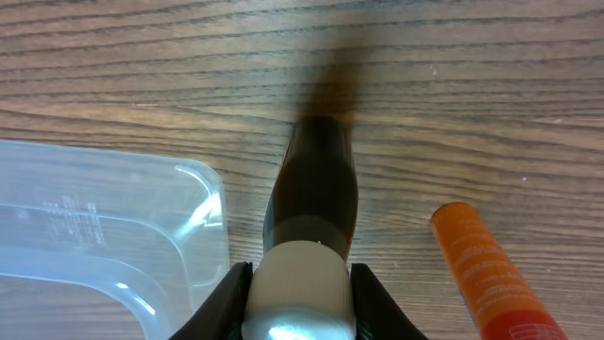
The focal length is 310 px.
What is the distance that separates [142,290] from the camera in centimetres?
24.3

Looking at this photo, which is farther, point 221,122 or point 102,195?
point 102,195

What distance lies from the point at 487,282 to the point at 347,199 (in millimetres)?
78

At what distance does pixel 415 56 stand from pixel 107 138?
0.594 ft

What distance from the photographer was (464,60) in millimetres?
147

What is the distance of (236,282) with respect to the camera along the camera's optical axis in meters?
0.077

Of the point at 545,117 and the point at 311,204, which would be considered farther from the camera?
the point at 545,117

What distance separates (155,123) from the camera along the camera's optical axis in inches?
6.98

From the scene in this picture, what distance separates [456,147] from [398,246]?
0.074 m

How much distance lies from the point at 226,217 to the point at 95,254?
114 mm

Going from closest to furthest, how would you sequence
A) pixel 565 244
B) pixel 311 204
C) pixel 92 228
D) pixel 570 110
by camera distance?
pixel 311 204 < pixel 570 110 < pixel 565 244 < pixel 92 228

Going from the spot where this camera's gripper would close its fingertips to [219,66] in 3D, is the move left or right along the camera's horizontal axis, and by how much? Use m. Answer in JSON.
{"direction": "left", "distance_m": 0.041}

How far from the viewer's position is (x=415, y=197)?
7.18 inches

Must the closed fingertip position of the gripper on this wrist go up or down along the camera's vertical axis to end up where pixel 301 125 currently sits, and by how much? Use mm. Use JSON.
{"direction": "up", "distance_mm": 58}

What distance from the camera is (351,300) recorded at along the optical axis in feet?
0.253

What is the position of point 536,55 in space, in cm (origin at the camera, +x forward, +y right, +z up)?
(14.3, 11.2, 5.3)

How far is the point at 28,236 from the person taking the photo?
0.750 feet

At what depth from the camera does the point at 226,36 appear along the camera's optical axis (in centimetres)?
15.3

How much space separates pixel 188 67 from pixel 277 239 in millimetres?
114

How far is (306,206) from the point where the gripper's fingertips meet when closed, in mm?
24

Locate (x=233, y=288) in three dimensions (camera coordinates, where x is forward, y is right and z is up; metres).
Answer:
(0.075, -0.016, -0.029)

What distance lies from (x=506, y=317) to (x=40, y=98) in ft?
0.850

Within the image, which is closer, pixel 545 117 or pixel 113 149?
pixel 545 117

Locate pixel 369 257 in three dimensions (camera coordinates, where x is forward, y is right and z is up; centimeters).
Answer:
(20.6, 4.7, -5.9)

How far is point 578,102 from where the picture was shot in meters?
0.150

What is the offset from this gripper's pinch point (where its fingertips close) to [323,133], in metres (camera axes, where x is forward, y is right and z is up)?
(0.051, 0.012, 0.052)

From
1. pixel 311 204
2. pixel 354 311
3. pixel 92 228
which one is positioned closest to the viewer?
pixel 354 311
